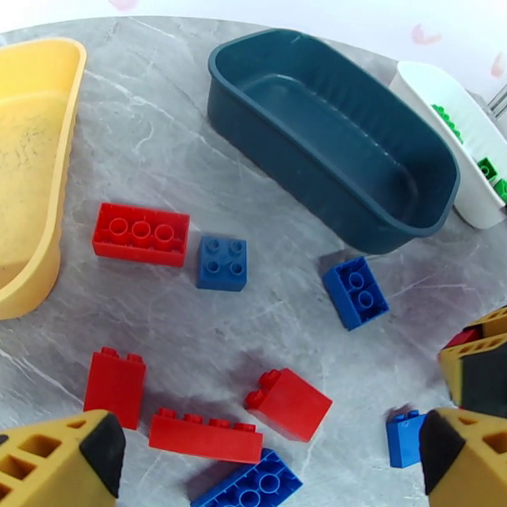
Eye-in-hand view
1. Grasp planning: width of the flipped blue brick at <353, 291>? In inches, please.
1.5 in
2. How much distance separates the camera from the square blue brick at <222, 256>? In inches, please.
9.3 in
3. How far does the camera sit from the chunky red block at <293, 407>? In inches, please.
7.7 in
4. From this photo, how wide is the square blue brick at <222, 256>? In inches, please.
1.3 in
